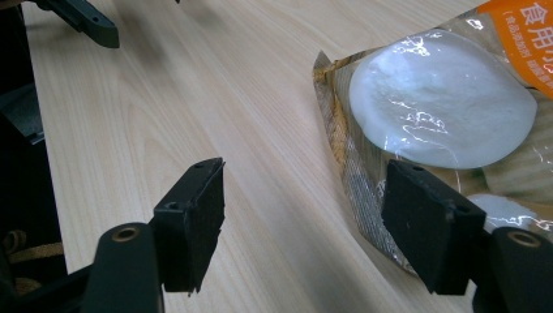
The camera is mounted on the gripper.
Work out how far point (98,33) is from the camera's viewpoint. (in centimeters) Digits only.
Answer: 18.0
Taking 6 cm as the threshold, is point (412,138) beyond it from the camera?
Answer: yep
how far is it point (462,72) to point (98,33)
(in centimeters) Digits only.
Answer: 21.8
